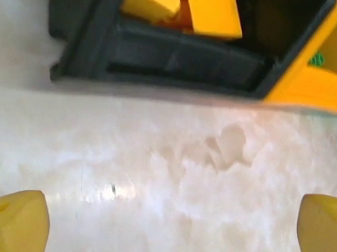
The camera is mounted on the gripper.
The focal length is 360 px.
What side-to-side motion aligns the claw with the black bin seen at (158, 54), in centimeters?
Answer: 0.5 left
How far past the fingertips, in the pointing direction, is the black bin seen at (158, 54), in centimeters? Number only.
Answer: 5.2
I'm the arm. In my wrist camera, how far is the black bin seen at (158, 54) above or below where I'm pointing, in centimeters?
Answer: 2.3 up
